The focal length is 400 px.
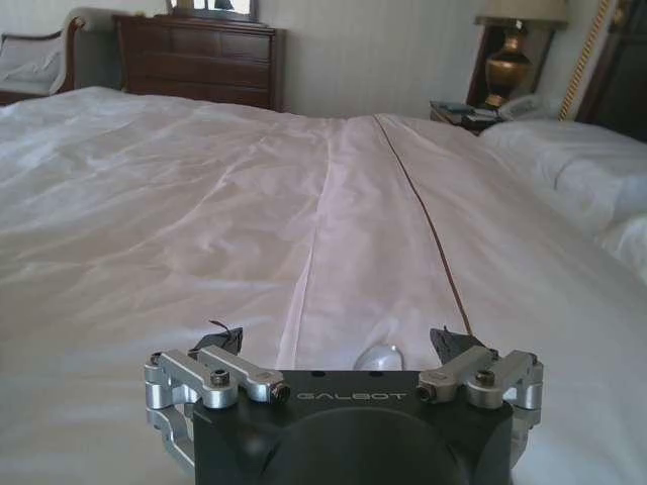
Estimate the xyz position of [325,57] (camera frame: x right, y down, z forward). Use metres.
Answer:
(0.050, -1.556, 3.253)

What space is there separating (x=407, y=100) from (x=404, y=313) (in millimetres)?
3301

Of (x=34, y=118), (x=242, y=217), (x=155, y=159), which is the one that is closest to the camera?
(x=242, y=217)

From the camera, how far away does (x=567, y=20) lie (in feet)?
6.029

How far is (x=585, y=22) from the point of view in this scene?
178.5 cm

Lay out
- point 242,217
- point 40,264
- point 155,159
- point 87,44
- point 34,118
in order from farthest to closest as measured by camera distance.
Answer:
point 87,44
point 34,118
point 155,159
point 242,217
point 40,264

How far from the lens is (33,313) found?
1.492ft

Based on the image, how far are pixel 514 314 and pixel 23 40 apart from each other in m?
4.201

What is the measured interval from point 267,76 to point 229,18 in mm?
671

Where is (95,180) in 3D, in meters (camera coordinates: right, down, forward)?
(-0.450, -0.130, 0.791)

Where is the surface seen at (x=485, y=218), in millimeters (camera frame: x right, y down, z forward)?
(262, -41, 619)

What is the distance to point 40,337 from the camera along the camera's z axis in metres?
0.424

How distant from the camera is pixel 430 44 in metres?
3.172

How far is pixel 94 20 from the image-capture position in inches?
103.22

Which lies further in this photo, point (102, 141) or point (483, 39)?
point (483, 39)

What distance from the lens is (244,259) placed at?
0.594m

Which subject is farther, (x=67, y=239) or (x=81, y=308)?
(x=67, y=239)

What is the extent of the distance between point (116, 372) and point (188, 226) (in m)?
0.317

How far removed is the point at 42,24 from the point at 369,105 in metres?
2.780

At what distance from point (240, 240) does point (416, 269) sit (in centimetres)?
28.6

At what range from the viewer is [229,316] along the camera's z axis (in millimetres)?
464

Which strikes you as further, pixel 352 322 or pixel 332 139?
pixel 332 139

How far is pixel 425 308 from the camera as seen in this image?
0.436 meters
